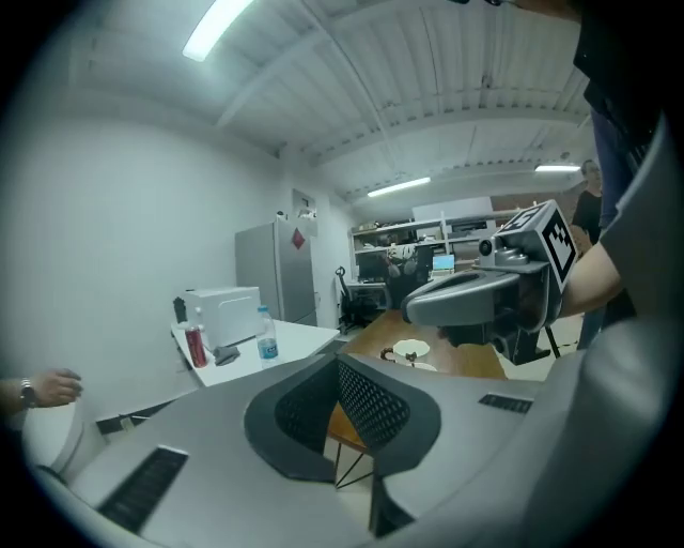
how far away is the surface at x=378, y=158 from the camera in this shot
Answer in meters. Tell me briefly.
Around 2.56 m.

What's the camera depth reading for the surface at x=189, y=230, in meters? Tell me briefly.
1.10 m.

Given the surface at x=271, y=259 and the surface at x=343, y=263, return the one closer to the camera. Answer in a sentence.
The surface at x=271, y=259 sits closer.

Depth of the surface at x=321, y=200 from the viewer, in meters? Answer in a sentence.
The depth is 2.60 m.

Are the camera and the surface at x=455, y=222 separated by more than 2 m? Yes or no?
yes

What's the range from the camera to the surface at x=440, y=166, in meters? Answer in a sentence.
That's 2.71 m.

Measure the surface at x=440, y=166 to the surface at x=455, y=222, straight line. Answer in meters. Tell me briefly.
approx 1.23 m

